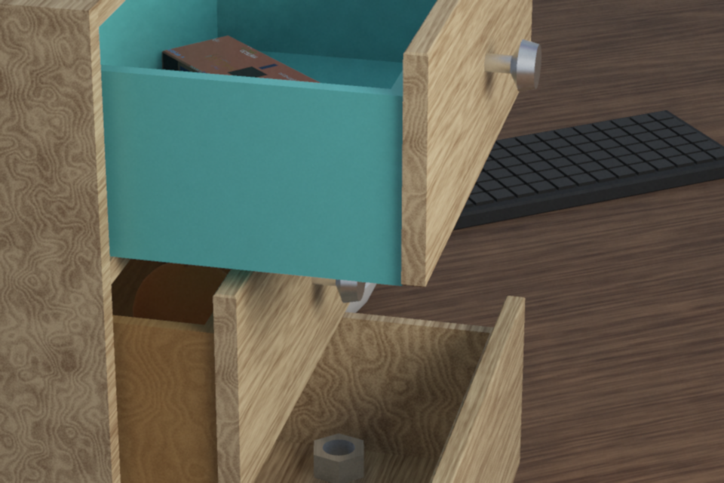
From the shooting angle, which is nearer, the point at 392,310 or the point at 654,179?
the point at 392,310

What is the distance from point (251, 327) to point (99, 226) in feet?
0.342

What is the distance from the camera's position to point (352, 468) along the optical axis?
1.510 metres

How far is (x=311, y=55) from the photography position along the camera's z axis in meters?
1.442

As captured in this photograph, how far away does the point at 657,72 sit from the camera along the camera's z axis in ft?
7.329

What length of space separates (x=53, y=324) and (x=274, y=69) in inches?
8.29

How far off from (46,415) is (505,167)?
83.6 centimetres

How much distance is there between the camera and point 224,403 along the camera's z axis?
1.203 m

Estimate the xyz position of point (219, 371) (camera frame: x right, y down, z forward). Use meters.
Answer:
(-0.072, 0.066, 1.196)

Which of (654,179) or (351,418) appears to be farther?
(654,179)

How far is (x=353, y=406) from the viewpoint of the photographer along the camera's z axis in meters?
1.537

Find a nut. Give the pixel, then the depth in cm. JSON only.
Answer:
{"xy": [338, 459], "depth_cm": 150.5}

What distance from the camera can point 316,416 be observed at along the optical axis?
1546 millimetres

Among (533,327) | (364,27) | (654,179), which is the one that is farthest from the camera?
(654,179)

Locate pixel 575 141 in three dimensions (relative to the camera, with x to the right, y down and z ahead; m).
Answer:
(0.184, -0.086, 2.031)

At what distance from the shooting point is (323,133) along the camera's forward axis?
1.131 meters

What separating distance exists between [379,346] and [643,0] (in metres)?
1.001

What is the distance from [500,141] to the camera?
203.1 cm
